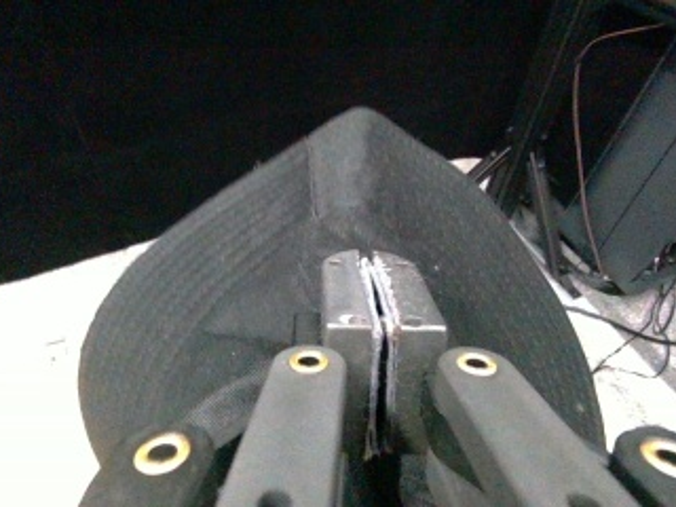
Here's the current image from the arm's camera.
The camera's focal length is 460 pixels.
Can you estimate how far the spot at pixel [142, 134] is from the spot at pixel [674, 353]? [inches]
About 57.2 in
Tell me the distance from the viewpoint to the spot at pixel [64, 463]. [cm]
About 39.2 cm
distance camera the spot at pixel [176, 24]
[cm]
About 84.9 cm
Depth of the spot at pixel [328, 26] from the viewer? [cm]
About 97.0 cm
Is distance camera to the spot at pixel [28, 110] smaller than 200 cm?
Yes
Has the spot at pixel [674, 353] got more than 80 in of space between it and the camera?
No
